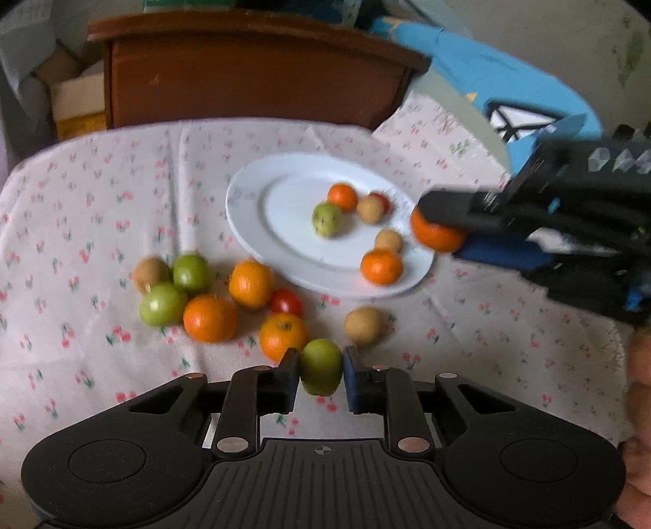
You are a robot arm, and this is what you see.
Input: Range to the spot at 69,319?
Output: 15.7 centimetres
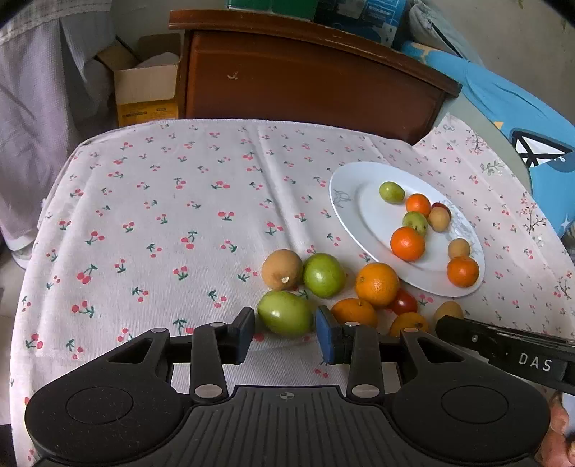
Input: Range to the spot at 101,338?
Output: 13.0 centimetres
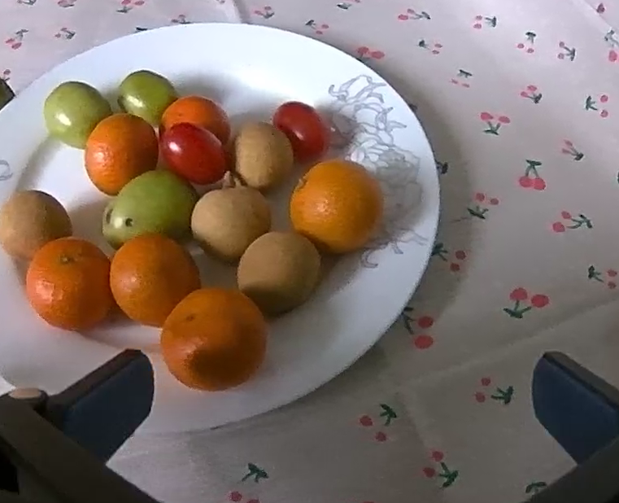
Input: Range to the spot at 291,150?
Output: 23.8 centimetres
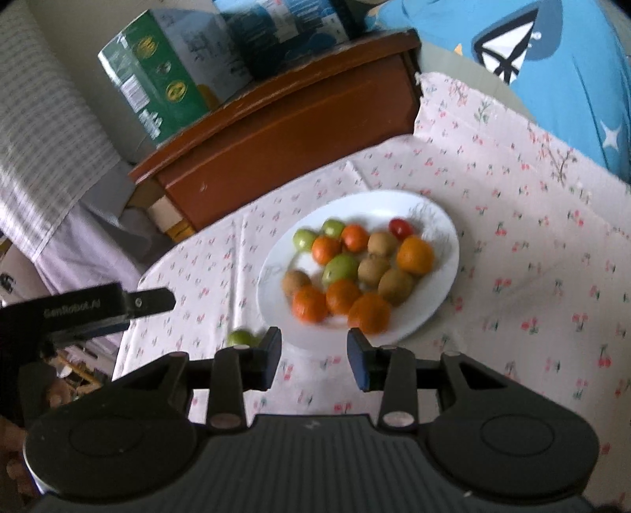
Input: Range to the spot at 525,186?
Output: 23.0 centimetres
